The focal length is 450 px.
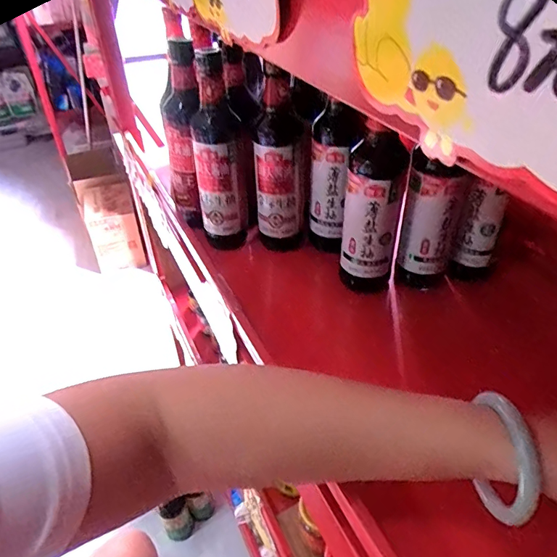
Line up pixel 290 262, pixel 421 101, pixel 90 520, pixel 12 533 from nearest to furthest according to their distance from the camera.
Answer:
pixel 421 101 → pixel 12 533 → pixel 90 520 → pixel 290 262

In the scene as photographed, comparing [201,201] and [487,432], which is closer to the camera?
[487,432]

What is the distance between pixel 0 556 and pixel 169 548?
112.4 centimetres

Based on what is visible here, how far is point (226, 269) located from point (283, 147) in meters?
0.23

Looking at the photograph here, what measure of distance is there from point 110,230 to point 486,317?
1670 mm

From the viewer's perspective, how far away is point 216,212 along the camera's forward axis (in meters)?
0.58

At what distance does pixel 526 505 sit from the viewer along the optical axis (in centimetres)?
25.6

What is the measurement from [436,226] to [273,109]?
9.10 inches

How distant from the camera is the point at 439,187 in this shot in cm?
47.5

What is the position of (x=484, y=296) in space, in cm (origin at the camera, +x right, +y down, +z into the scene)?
(27.1, 2.3, 59.3)

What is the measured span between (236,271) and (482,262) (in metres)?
0.34

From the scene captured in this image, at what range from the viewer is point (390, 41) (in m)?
0.13

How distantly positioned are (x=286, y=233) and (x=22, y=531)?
460 mm

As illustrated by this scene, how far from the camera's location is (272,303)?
709 mm

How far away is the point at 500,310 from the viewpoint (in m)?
0.59

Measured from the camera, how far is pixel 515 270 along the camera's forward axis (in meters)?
0.57

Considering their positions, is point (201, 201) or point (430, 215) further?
point (201, 201)

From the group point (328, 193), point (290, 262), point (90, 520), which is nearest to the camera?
point (90, 520)

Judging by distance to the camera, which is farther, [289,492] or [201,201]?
[289,492]

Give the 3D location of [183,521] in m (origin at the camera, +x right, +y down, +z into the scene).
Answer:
(-0.229, 0.587, 1.090)

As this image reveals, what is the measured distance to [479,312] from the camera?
1.971 feet

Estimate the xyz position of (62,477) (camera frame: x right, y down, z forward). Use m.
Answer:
(-0.103, 0.095, 0.215)

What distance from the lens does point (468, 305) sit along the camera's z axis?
1.962ft
